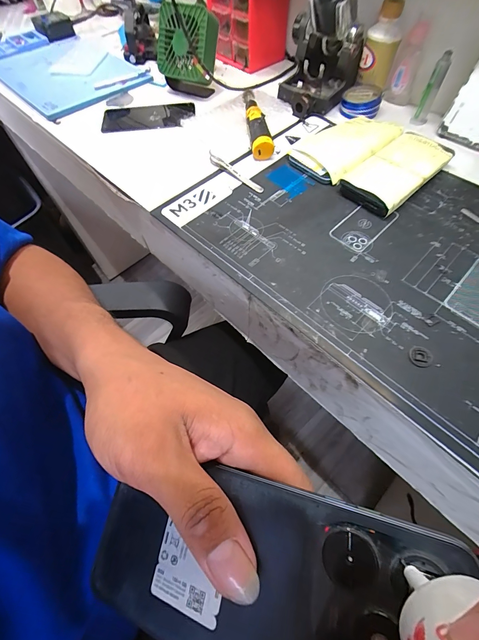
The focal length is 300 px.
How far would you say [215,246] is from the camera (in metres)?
0.353

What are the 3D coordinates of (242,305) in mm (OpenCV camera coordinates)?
(4, -17, 356)

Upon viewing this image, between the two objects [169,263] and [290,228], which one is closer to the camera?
[290,228]

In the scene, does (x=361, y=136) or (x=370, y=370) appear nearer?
(x=370, y=370)

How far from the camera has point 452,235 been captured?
350mm

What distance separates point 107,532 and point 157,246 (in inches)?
14.81

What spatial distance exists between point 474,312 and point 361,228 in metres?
0.150

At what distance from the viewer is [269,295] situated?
317mm

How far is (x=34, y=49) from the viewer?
2.018 ft

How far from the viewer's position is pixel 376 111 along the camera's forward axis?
0.483 m

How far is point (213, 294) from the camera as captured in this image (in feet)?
1.347

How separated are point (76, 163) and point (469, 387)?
60.6 centimetres

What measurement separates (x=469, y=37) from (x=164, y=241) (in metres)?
0.501

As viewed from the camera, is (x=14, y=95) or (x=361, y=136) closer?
(x=361, y=136)

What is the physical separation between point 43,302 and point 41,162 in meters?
0.789

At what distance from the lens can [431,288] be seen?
12.29 inches

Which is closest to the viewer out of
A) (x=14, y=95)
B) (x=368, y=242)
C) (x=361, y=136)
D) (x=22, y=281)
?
(x=22, y=281)

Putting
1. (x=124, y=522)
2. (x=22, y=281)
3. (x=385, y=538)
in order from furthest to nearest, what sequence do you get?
(x=22, y=281) → (x=124, y=522) → (x=385, y=538)

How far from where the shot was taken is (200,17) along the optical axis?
430 millimetres

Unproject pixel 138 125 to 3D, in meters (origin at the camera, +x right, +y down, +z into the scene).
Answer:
(-0.172, -0.332, 0.506)

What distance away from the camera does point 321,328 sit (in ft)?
0.964

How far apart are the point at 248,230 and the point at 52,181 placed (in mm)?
798

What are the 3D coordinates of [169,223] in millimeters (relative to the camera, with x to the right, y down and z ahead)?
(-88, -121, 372)
